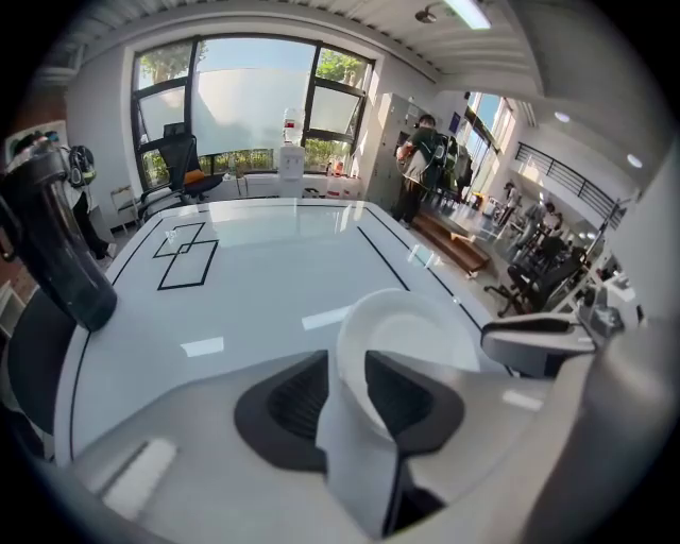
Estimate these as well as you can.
Q1. nearer the camera? the spot at [455, 273] or the plate seen at [417, 332]
Tell me briefly.
A1. The nearer one is the plate seen at [417, 332].

Q2. nearer the camera? the spot at [257, 193] or the spot at [427, 281]
Tell me briefly.
A2. The nearer one is the spot at [427, 281].

Q3. nearer the camera? the spot at [353, 123] or the spot at [261, 318]
Tell me briefly.
A3. The nearer one is the spot at [261, 318].

Q4. nearer the camera? the spot at [371, 205] or the spot at [262, 158]
Tell me briefly.
A4. The nearer one is the spot at [371, 205].

Q5. How far from the plate seen at [417, 332] is the spot at [353, 123]? Tell me briefly.
A5. 322.5cm

Q6. Measure the straight-line distance from the spot at [262, 158] to the spot at [257, 193]. Tell me briefly.
A6. Estimated: 58.2cm.

